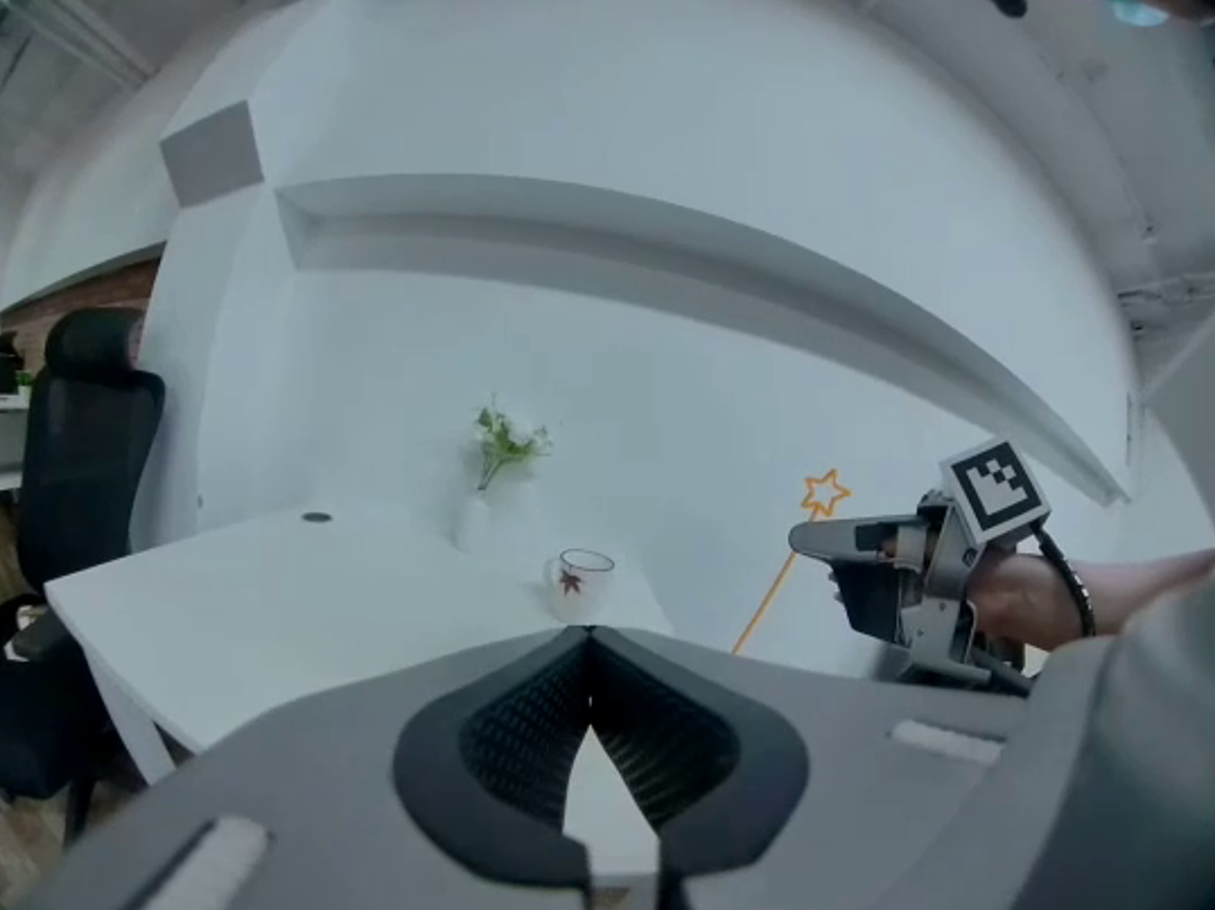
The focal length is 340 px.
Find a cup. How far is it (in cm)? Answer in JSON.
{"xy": [577, 579], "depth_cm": 44.1}
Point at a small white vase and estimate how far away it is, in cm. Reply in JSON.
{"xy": [473, 531], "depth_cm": 62.8}
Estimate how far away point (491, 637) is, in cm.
38.4
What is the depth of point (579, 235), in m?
0.658
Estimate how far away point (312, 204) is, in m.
0.553
